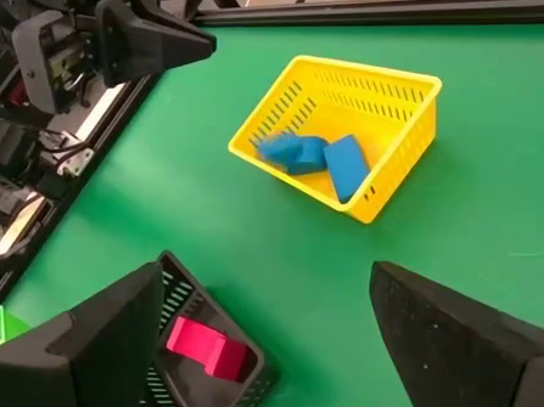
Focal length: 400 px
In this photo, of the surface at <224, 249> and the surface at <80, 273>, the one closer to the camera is the surface at <224, 249>.
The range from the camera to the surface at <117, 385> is 71 millimetres.
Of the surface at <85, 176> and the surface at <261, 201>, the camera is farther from the surface at <85, 176>.
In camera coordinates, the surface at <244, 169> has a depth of 437 millimetres.
